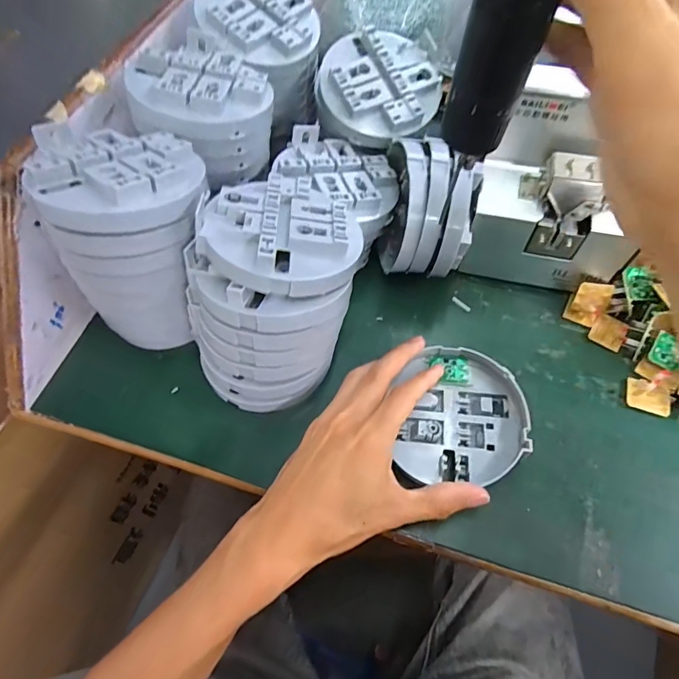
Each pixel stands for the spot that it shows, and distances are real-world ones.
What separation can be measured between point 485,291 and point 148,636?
1.161 ft

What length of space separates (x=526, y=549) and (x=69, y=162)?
37.5 centimetres

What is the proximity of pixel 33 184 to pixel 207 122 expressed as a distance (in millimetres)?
114

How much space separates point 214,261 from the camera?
268 mm

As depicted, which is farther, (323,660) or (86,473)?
(323,660)

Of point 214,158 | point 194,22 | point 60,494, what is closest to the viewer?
point 214,158

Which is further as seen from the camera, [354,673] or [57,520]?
[354,673]

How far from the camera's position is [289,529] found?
260 millimetres

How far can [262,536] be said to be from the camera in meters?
0.264

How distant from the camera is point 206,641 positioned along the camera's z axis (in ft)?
0.824

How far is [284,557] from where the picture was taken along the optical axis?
25.6cm

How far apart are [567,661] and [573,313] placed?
0.336 metres

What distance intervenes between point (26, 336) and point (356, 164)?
0.286 m

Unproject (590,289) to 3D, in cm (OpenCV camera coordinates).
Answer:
(20.5, -4.1, 35.8)

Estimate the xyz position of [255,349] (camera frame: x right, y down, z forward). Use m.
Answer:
(-0.053, 0.006, 0.278)

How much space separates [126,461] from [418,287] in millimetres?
551

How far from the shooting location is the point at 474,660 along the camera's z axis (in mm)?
428

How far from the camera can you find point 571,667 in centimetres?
41.9

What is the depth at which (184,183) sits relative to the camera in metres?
0.271

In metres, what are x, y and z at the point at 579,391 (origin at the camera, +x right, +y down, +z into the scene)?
(0.187, 0.041, 0.344)

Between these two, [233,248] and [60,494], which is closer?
[233,248]

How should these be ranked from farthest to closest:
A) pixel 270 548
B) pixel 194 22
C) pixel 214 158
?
pixel 194 22 → pixel 214 158 → pixel 270 548

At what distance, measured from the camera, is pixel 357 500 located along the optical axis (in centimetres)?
26.8
